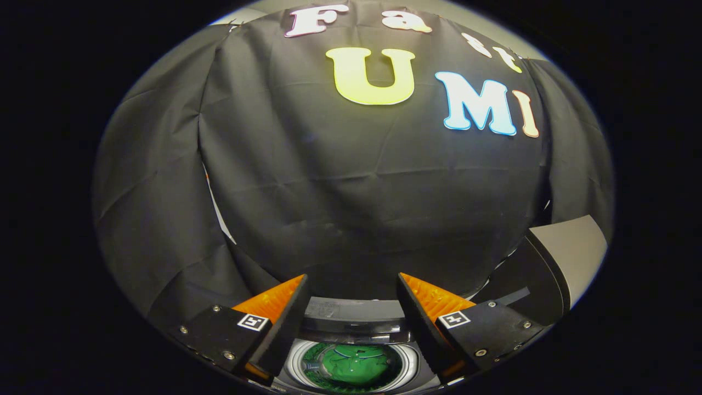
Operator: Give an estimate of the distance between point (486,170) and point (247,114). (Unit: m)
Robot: 0.908
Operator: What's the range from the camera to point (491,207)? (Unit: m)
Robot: 0.647
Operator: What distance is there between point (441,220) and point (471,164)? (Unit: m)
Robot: 0.286
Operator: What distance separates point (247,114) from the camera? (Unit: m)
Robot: 0.428
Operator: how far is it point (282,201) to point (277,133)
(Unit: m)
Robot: 0.267
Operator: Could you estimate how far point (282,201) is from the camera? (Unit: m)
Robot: 0.591
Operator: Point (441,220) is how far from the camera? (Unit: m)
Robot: 0.679
